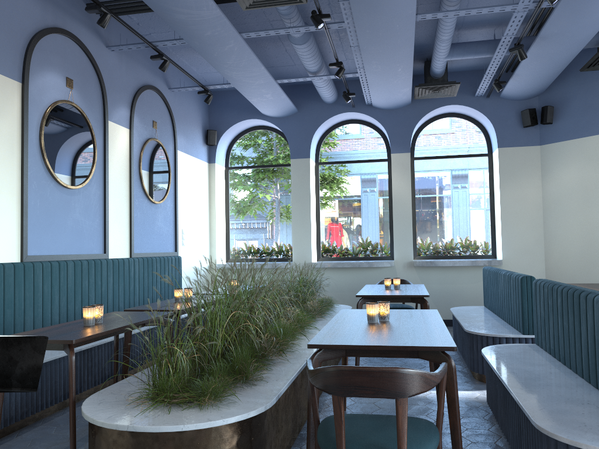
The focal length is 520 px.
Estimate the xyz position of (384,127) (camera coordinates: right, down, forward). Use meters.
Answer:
(1.34, -1.53, 8.18)

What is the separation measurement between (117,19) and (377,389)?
455cm

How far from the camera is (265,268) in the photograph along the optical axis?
26.7ft

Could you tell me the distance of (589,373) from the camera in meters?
2.82

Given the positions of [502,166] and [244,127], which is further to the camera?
[244,127]

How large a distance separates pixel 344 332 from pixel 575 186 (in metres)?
5.84

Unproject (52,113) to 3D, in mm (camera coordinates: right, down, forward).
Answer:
(-2288, -1034, 4814)

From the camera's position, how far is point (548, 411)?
7.81 ft

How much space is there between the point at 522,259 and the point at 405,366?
11.2ft

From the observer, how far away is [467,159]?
27.5 feet

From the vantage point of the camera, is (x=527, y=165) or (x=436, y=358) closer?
(x=436, y=358)

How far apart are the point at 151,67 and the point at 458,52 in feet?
12.9

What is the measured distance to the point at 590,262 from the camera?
23.2 ft

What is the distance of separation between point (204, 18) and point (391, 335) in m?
3.58

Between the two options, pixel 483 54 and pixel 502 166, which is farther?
pixel 502 166

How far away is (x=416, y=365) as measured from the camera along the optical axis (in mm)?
5330

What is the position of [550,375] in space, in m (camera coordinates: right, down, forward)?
(1.46, 0.88, 3.02)

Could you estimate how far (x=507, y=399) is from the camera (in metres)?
2.96

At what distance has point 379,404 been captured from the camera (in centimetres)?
403

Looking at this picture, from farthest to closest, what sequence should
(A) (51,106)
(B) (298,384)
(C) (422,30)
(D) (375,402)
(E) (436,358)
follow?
(C) (422,30), (A) (51,106), (D) (375,402), (B) (298,384), (E) (436,358)

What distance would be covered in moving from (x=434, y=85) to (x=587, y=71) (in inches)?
73.5

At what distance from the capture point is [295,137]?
8460 mm

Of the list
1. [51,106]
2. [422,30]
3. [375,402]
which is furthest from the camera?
[422,30]
